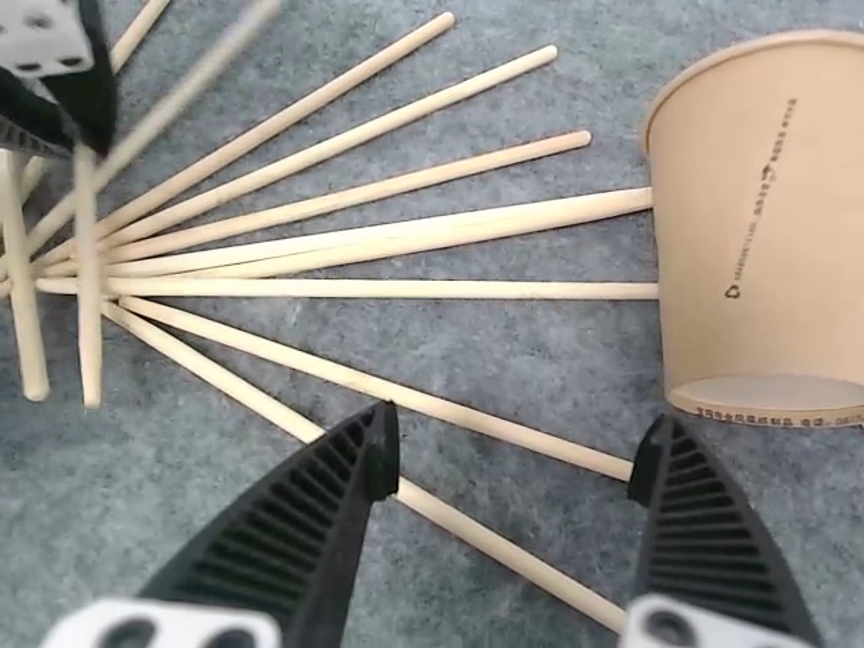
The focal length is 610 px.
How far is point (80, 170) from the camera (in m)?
0.201
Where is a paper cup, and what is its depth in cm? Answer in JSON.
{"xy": [756, 230], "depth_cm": 13.9}
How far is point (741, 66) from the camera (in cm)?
15.0
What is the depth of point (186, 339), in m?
0.181
